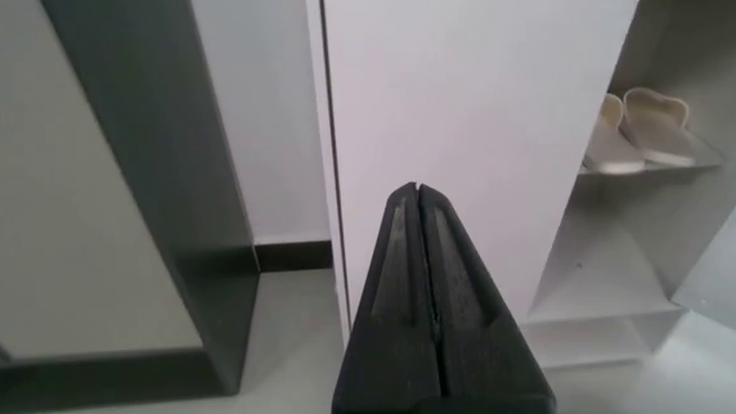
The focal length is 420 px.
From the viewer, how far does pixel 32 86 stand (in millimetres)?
290

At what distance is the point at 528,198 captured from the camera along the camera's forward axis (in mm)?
377

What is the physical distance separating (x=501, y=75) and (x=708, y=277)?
1.250 feet

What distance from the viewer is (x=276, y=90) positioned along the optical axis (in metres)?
0.547

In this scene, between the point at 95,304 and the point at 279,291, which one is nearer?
the point at 95,304

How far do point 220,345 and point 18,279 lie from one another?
208 millimetres

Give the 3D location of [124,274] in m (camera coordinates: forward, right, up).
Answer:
(0.401, -0.230, -0.064)

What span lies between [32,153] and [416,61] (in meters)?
0.290

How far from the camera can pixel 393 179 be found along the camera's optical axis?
13.92 inches

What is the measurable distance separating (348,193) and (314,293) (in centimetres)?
36.5

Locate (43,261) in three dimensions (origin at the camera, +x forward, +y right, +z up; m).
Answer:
(0.384, -0.291, -0.049)

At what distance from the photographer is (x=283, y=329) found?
63.6 cm

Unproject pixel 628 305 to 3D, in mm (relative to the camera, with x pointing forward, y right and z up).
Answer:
(508, 327, -123)

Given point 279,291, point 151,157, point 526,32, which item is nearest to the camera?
point 526,32

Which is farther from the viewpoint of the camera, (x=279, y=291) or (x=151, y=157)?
(x=279, y=291)

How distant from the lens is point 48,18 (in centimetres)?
26.6

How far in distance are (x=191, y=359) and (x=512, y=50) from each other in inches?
18.38

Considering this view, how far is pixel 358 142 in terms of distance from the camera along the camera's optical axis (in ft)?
1.080

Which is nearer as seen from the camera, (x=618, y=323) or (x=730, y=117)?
(x=730, y=117)

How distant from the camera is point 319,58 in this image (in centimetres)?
28.8

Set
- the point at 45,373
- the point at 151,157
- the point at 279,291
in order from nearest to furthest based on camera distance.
the point at 151,157 < the point at 45,373 < the point at 279,291

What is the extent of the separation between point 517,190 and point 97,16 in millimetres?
351

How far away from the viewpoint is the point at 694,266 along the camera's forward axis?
1.544 feet
